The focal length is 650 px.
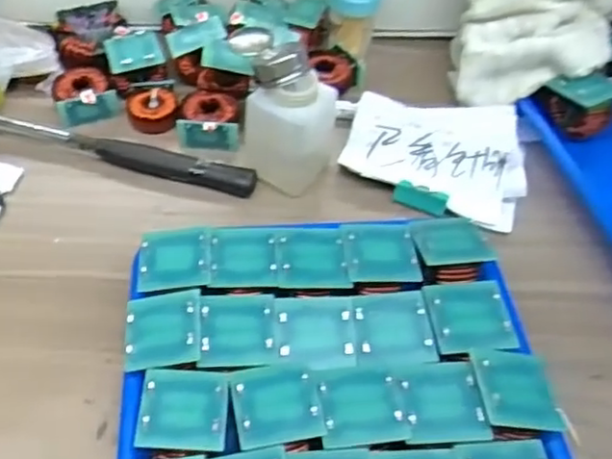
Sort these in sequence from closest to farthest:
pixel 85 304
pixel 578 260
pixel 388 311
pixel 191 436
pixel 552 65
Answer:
pixel 191 436
pixel 388 311
pixel 85 304
pixel 578 260
pixel 552 65

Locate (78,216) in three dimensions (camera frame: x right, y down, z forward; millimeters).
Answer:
(-179, -11, 499)

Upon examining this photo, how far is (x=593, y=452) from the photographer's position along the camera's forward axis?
0.43 metres

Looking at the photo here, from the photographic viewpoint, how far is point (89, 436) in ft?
1.30

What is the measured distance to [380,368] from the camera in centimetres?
38.6

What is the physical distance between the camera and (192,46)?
0.57m

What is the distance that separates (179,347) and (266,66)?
0.21 m

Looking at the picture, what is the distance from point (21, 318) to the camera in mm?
442

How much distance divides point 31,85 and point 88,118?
82mm

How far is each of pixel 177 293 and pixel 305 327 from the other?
0.08 metres

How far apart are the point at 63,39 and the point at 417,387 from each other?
435mm

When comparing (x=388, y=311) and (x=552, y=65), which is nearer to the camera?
(x=388, y=311)

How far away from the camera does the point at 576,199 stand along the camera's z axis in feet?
1.76

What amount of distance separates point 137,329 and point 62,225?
5.81 inches

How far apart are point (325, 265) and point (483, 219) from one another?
0.542 ft

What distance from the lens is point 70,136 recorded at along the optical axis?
52.1 centimetres

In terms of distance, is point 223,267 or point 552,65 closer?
point 223,267

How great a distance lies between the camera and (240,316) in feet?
1.31

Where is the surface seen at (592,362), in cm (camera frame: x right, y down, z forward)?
(18.6, 8.6, 45.8)

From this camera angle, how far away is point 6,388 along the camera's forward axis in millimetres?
412

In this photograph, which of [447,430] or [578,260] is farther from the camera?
[578,260]

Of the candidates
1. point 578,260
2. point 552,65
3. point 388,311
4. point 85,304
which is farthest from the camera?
point 552,65

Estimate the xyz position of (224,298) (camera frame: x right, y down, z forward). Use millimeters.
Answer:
(-51, 42, 405)
